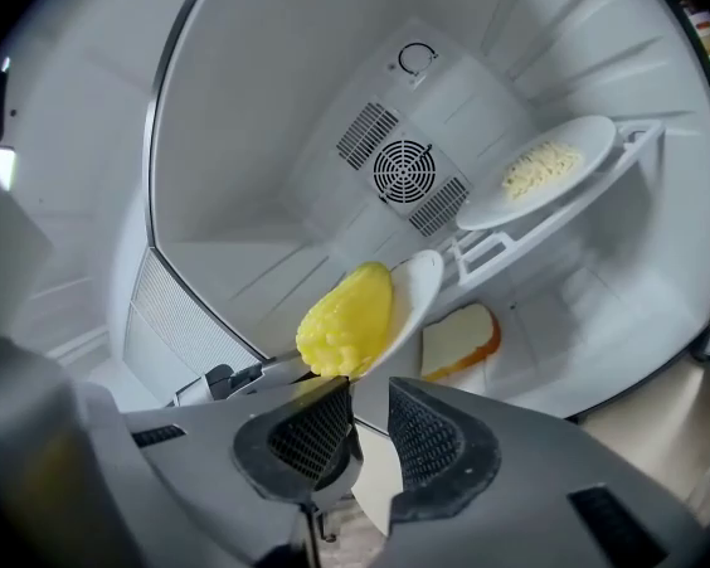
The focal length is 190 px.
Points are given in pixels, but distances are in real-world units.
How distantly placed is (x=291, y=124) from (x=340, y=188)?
109 millimetres

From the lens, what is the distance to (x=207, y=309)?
0.170 metres

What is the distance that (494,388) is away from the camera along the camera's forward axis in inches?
6.93

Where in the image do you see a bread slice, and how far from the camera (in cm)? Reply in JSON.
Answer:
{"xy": [462, 341], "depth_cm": 24.2}

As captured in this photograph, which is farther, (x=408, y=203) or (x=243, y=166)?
(x=408, y=203)

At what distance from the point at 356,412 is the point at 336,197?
29.0cm

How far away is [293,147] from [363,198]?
0.120m

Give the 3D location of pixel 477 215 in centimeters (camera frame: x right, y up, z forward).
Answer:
(9.2, 5.2, 12.4)

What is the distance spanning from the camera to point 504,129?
0.478 feet

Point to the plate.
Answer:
(419, 282)

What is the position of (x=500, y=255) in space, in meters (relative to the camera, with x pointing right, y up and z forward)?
(0.082, 0.017, 0.090)

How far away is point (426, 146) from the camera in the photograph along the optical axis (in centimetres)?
19.2

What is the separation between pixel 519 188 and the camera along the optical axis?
0.097m

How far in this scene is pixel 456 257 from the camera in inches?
5.24

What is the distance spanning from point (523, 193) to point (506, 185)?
20 millimetres

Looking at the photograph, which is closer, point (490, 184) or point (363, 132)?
point (490, 184)

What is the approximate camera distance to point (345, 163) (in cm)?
24.0

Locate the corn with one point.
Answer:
[345,321]

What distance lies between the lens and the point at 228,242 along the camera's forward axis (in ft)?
0.691

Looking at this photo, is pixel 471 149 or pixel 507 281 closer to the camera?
pixel 471 149
